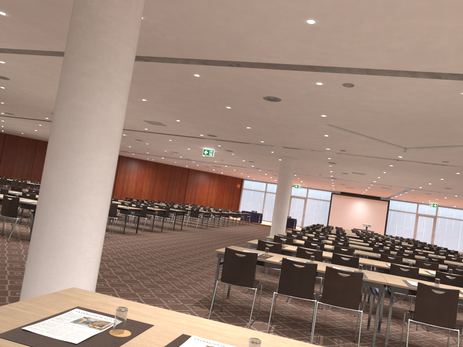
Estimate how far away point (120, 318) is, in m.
1.884
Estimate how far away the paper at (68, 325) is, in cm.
192.2
